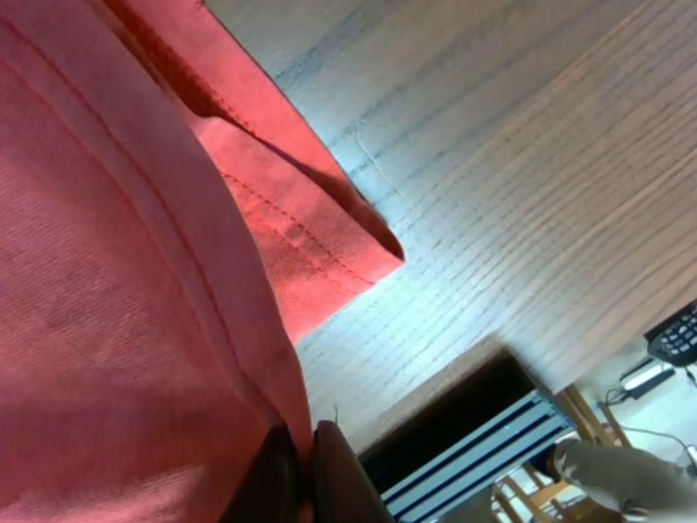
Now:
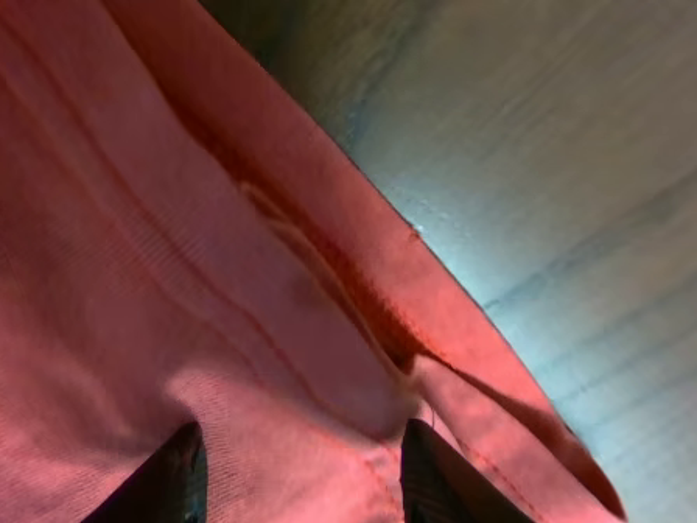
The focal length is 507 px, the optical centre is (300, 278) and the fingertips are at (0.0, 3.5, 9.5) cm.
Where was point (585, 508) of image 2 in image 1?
[369, 248]
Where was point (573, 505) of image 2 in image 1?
[360, 246]
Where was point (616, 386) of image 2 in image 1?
[396, 158]
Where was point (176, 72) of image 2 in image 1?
out of view
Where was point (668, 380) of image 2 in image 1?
[435, 152]
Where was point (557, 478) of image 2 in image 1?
[347, 226]
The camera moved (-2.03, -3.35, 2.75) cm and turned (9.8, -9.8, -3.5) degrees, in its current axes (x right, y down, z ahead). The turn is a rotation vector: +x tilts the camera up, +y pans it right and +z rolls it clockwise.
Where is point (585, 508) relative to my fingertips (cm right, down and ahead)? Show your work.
Same point in image 1: (369, 248)
Lens distortion: small
Without the rotation = (369, 248) rotated by (-9.8, 9.8, 3.5) degrees = (460, 343)
Parallax in y = 343 − 508 = -165 px
Pixels from centre = 343 − 278 = 65 px
Depth = (focal length × move down − pixels from centre × move ahead) ÷ parallax = (507 × (-3.35) − 65 × 2.75) ÷ (-165) = (-1698.45 − 178.75) ÷ (-165) = -1877.2 ÷ (-165) = 11.4 cm
Right of the camera = (x − centre x) × depth ÷ focal length = (585 − 300) × 11.4 ÷ 507 = 6.4 cm
Down from the camera = (y − centre y) × depth ÷ focal length = (508 − 278) × 11.4 ÷ 507 = 5.2 cm
From the fingertips = (right, down, depth) − fingertips = (6.4, 5.2, 11.4) − (0.0, 3.5, 9.5) = (6.4, 1.7, 1.9) cm
Between the fingers? no
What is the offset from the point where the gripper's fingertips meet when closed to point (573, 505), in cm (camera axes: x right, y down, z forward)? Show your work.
Same point in image 1: (360, 246)
Lens distortion: small
Without the rotation = (360, 246) rotated by (-9.8, 9.8, 3.5) degrees = (451, 340)
Parallax in y = 340 − 505 = -165 px
Pixels from centre = 340 − 278 = 62 px
Depth = (focal length × move down − pixels from centre × move ahead) ÷ parallax = (507 × (-3.35) − 62 × 2.75) ÷ (-165) = (-1698.45 − 170.5) ÷ (-165) = -1868.95 ÷ (-165) = 11.3 cm
Right of the camera = (x − centre x) × depth ÷ focal length = (573 − 300) × 11.3 ÷ 507 = 6.1 cm
Down from the camera = (y − centre y) × depth ÷ focal length = (505 − 278) × 11.3 ÷ 507 = 5.1 cm
From the fingertips = (right, down, depth) − fingertips = (6.1, 5.1, 11.3) − (0.0, 3.5, 9.5) = (6.1, 1.6, 1.8) cm
Between the fingers? no
